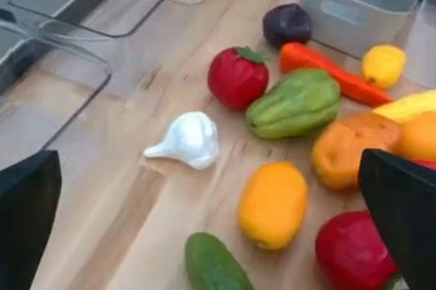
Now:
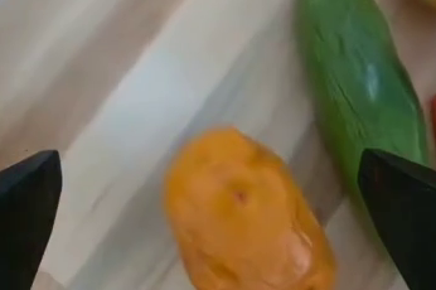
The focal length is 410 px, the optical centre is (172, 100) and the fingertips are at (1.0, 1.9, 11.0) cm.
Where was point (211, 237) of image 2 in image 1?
out of view
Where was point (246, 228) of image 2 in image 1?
out of view
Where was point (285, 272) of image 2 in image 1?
out of view
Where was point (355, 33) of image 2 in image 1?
[223, 278]
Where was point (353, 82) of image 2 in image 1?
out of view
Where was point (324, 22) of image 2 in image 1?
[203, 274]
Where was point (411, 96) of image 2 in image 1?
out of view
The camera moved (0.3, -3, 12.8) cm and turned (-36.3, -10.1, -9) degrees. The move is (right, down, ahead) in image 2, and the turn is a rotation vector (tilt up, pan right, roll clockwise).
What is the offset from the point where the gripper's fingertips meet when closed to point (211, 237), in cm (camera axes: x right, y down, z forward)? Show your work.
In image 1: out of view, so can't triangulate
Depth by eye ≈ 16.2 cm
Right of the camera = (x − centre x) × depth / focal length = (211 − 172) × 16.2 / 410 = 1.5 cm
Down from the camera = (y − centre y) × depth / focal length = (237 − 100) × 16.2 / 410 = 5.4 cm
From the fingertips = (right, down, depth) − fingertips = (1.5, 5.4, 16.2) − (1.0, 1.9, 11.0) = (0.5, 3.5, 5.2) cm
If I closed now, would that point be between the fingertips? no
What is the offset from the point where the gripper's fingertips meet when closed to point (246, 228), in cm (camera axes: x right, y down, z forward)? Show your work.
In image 1: out of view, so can't triangulate
Depth by eye ≈ 15.9 cm
Right of the camera = (x − centre x) × depth / focal length = (246 − 172) × 15.9 / 410 = 2.9 cm
Down from the camera = (y − centre y) × depth / focal length = (228 − 100) × 15.9 / 410 = 5.0 cm
From the fingertips = (right, down, depth) − fingertips = (2.9, 5.0, 15.9) − (1.0, 1.9, 11.0) = (1.9, 3.1, 4.9) cm
If I closed now, would that point be between the fingertips? no
